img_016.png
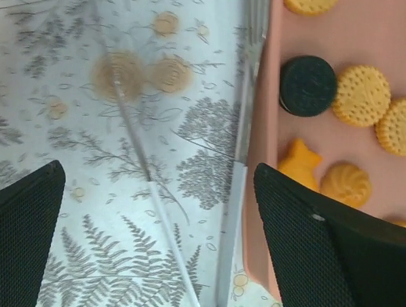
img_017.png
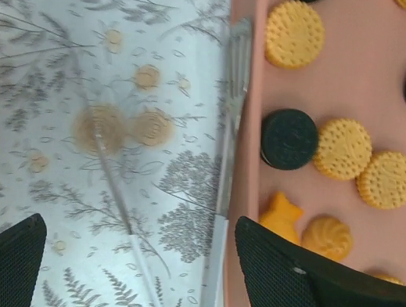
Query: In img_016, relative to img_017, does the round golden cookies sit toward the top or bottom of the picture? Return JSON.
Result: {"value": "top"}
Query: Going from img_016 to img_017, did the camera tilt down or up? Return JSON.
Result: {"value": "up"}
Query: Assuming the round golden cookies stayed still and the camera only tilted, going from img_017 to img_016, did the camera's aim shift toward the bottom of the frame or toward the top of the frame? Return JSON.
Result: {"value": "toward the bottom of the frame"}
